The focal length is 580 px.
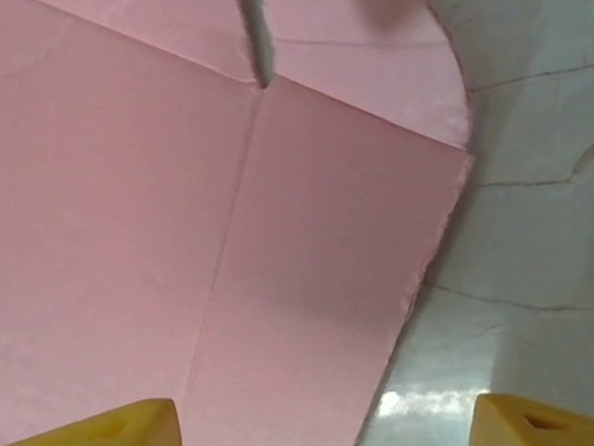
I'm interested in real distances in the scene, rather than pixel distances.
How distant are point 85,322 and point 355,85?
9.2 cm

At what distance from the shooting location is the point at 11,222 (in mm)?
149

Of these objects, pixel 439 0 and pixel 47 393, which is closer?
pixel 439 0

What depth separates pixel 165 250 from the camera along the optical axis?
0.126 metres

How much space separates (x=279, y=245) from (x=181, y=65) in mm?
40

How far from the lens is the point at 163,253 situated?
0.414 feet

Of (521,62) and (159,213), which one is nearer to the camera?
(521,62)

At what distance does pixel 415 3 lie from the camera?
8.8cm

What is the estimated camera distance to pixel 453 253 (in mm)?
97

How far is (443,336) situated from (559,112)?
0.140 ft

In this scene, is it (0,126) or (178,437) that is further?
(0,126)

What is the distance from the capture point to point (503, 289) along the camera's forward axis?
94 millimetres

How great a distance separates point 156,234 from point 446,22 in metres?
0.074

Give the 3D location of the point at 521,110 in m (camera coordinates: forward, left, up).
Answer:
(0.086, -0.034, 0.017)

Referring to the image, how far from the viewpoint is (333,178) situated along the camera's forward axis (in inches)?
4.03

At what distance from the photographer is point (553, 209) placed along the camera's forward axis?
87 mm

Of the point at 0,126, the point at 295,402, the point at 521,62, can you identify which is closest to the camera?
the point at 521,62

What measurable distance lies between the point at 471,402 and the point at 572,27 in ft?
0.211

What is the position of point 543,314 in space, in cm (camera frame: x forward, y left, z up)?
(9.2, -4.0, -1.5)

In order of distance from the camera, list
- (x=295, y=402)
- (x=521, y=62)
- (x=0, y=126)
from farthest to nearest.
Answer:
(x=0, y=126)
(x=295, y=402)
(x=521, y=62)

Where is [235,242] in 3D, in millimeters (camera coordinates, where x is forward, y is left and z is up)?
(116, 12, -4)

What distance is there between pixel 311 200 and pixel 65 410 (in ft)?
0.330

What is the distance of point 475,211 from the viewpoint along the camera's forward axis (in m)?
0.093
